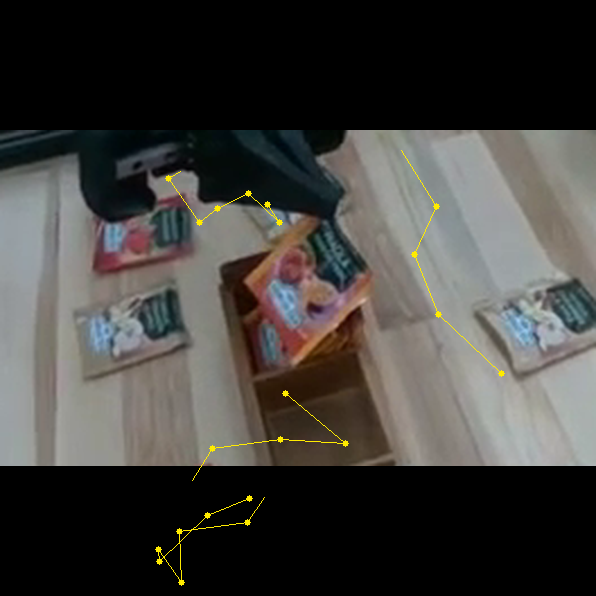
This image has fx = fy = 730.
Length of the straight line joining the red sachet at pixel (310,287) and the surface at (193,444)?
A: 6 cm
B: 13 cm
B
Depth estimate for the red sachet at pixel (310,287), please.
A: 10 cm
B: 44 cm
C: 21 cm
B
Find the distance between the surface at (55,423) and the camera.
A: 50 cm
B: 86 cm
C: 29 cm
A
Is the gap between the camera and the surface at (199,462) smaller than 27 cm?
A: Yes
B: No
B
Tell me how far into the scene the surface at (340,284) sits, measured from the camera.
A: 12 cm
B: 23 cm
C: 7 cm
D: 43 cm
D
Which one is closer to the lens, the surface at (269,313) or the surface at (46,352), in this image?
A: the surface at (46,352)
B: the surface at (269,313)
B
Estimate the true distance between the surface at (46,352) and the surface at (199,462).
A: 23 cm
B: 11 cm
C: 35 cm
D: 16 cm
D
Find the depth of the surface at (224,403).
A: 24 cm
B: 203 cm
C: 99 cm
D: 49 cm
D
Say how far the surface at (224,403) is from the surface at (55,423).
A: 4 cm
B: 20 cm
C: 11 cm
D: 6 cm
C
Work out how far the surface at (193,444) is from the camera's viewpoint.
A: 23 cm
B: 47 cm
B
